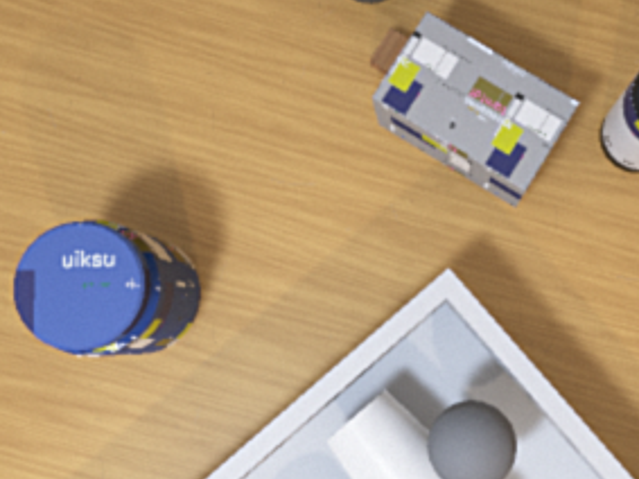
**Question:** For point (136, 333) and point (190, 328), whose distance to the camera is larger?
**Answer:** Point (190, 328).

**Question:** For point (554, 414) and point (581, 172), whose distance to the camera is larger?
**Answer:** Point (581, 172).

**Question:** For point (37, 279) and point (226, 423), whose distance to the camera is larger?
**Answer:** Point (226, 423).

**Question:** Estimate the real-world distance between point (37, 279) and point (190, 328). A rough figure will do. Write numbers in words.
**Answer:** Five inches.

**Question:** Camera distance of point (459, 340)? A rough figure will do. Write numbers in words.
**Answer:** Twenty-four inches.

